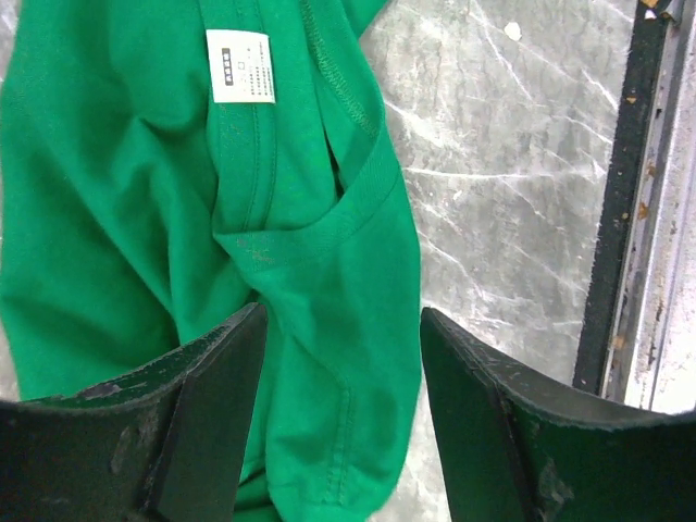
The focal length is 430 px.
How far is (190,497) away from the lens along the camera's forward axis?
6.8 centimetres

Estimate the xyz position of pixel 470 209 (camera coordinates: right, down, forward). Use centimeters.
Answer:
(7.1, -3.2, 24.7)

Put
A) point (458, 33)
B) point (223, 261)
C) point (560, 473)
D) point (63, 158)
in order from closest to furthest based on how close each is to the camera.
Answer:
1. point (560, 473)
2. point (63, 158)
3. point (223, 261)
4. point (458, 33)

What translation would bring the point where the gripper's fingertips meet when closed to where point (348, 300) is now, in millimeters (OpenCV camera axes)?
(0, -1, 62)

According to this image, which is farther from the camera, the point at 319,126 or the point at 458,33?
the point at 458,33

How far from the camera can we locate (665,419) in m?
0.034

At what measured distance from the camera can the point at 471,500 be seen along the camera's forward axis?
6.8 cm

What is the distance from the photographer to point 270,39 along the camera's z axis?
0.201 meters

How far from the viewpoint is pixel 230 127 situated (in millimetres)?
201

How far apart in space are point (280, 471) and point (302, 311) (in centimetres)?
7.3

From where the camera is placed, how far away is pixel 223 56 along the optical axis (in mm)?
190

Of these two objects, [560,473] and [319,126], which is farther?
[319,126]

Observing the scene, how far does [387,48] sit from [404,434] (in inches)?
8.12

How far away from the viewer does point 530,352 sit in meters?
0.250

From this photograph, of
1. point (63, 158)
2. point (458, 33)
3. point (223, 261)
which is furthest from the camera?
point (458, 33)

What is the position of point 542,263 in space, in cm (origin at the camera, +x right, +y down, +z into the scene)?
(11.5, 0.0, 25.0)

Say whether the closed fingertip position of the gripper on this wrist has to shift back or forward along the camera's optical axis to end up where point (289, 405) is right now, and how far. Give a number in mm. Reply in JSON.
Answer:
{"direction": "forward", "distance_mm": 52}

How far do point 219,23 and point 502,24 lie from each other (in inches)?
6.41

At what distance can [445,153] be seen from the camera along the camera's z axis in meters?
0.245

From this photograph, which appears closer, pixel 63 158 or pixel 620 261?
pixel 63 158

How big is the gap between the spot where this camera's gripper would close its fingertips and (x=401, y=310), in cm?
7.1

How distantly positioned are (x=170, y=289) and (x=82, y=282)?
0.119ft

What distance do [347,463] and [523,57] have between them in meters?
0.242

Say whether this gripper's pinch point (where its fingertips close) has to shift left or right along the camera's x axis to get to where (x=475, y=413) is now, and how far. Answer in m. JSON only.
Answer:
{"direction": "right", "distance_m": 0.018}

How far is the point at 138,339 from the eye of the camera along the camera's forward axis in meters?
0.199

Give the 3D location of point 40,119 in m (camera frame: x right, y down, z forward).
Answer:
(-0.126, -0.060, 0.173)

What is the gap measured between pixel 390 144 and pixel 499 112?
8.2 centimetres
